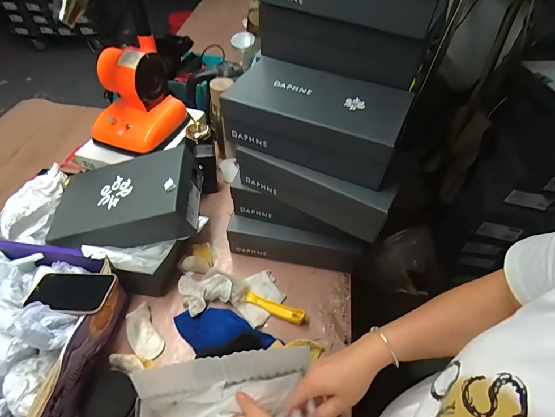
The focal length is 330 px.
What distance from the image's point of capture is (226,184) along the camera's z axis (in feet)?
3.067

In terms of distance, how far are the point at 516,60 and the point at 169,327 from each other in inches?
42.97

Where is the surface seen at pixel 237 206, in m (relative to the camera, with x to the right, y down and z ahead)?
(-0.090, -0.004, 0.731)

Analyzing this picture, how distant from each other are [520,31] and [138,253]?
107.8 cm

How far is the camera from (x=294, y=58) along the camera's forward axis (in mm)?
657

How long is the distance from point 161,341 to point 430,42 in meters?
0.879

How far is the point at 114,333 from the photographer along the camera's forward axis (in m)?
0.652

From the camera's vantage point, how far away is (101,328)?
0.601m

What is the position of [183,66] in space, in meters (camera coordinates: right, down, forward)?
(-0.315, -0.475, 1.102)

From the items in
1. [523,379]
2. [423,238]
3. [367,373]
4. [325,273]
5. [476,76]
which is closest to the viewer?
[523,379]

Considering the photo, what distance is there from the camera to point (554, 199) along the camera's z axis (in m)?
0.808

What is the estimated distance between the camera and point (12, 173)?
103.4cm

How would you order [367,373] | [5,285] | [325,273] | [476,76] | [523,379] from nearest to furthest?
[523,379] < [367,373] < [5,285] < [325,273] < [476,76]

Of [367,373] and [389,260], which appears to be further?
[389,260]

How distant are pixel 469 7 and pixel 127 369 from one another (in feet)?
3.635

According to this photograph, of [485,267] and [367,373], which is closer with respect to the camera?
[367,373]

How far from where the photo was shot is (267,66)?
0.634 metres

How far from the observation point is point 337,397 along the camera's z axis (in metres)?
0.420

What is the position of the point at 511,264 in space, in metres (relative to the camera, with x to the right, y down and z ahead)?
(0.245, 0.058, 0.346)

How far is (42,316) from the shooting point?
1.653 ft

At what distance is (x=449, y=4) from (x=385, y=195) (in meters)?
0.508

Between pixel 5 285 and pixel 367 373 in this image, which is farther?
pixel 5 285

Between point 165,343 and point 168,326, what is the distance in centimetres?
3.8
